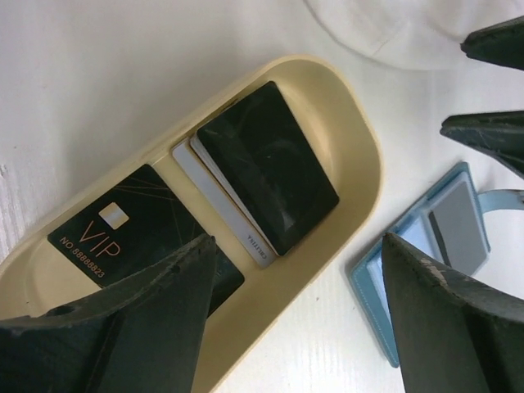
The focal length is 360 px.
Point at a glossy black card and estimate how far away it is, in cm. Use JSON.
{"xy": [268, 164], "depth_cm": 19.5}
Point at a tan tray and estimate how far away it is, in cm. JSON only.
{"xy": [359, 139], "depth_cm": 20.7}
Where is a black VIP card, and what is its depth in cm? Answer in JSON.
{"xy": [133, 237], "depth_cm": 17.0}
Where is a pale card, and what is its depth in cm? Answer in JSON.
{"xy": [219, 205], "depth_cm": 19.1}
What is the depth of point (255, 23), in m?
0.197
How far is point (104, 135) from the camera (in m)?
0.164
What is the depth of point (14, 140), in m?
0.146
